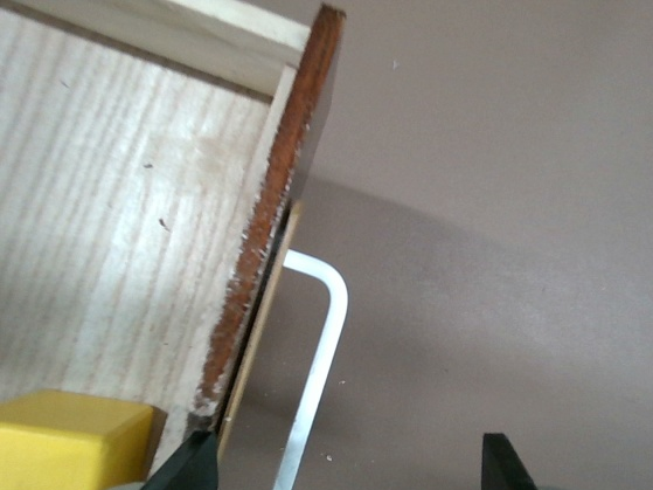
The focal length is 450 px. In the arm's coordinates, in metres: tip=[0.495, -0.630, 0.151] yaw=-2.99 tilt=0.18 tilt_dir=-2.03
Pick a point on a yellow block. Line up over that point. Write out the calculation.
Yellow block: at (68, 444)
Going straight down, the gripper lands at: (341, 386)
Error right in the picture ≈ -0.096 m
Error up in the picture ≈ 0.010 m (measured parallel to the ground, though from here the point appears below the landing spot)
Picture right, in the arm's axes = (cos(yaw), sin(yaw)) = (cos(-2.99), sin(-2.99)) = (-0.989, -0.151)
Picture up, in the arm's axes = (-sin(yaw), cos(yaw)) = (0.151, -0.989)
Move = error right × picture right + error up × picture up = -0.096 × (-0.989, -0.151) + 0.010 × (0.151, -0.989) = (0.096, 0.005) m
New position = tip + move = (0.495, -0.630) + (0.096, 0.005) = (0.591, -0.625) m
Distance to move = √(0.096² + 0.005²) = 0.096 m
Already lined up (within 0.02 m)? 0.096 ≥ 0.02, so no
